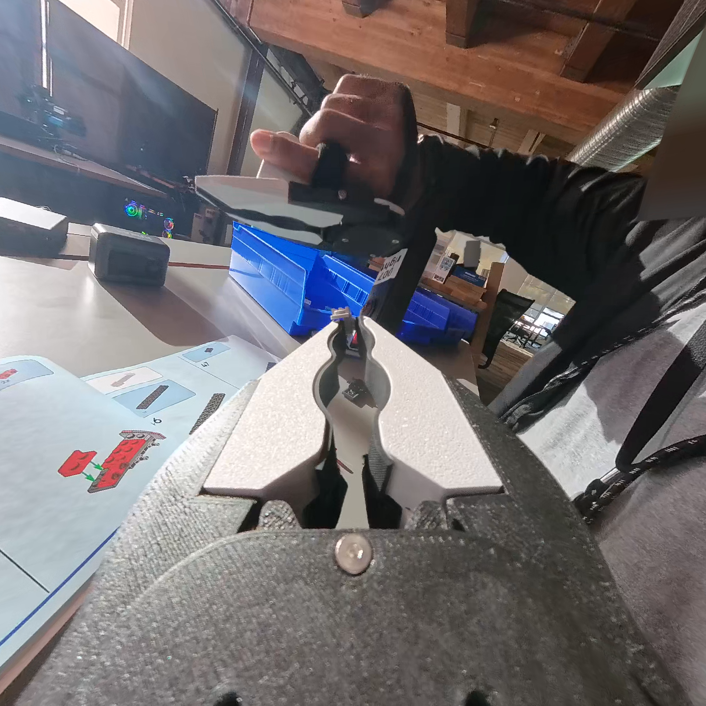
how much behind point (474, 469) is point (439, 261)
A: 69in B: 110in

A: 69in

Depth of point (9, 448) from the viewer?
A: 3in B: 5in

B: 5in

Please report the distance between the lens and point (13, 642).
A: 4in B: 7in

A: 4in

